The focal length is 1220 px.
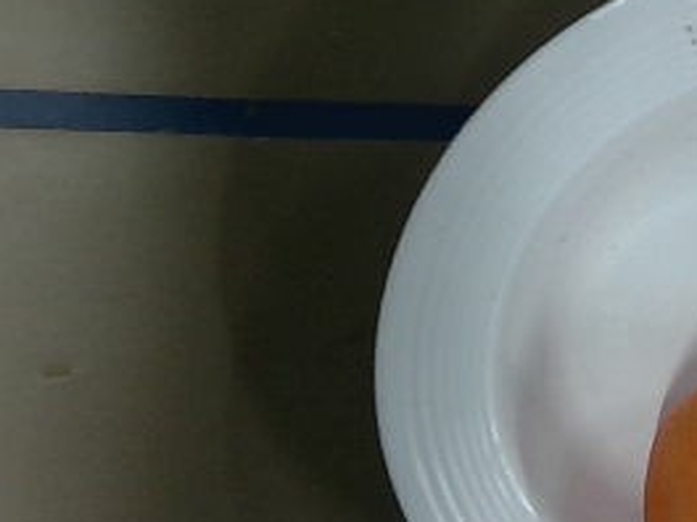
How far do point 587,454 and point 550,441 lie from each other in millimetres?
14

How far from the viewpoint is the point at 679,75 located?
0.284 m

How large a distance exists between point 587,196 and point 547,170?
18 millimetres

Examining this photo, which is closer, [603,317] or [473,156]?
[473,156]

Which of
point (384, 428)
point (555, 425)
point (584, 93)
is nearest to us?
point (584, 93)

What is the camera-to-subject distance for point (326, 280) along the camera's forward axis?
13.20 inches

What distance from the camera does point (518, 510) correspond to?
0.333 m

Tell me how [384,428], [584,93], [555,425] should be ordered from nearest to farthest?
[584,93] < [384,428] < [555,425]

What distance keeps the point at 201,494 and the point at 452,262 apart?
0.110 meters

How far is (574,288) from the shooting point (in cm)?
32.5

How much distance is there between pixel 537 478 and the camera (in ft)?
1.098

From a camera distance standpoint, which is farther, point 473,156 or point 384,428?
point 384,428

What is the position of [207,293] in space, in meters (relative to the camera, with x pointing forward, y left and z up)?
(0.337, 0.037, -0.008)

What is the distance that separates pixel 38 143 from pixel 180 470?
10.0 cm

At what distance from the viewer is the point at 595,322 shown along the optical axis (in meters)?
0.332

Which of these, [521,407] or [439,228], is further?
[521,407]

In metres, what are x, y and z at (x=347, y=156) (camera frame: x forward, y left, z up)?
(0.321, 0.000, 0.027)

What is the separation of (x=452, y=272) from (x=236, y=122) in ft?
0.222

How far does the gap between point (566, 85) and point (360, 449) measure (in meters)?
0.129

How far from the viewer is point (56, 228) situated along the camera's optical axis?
0.330m

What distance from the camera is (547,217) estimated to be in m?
0.305

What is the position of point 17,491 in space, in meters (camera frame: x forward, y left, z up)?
(0.361, 0.089, -0.063)

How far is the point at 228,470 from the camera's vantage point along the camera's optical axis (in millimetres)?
359
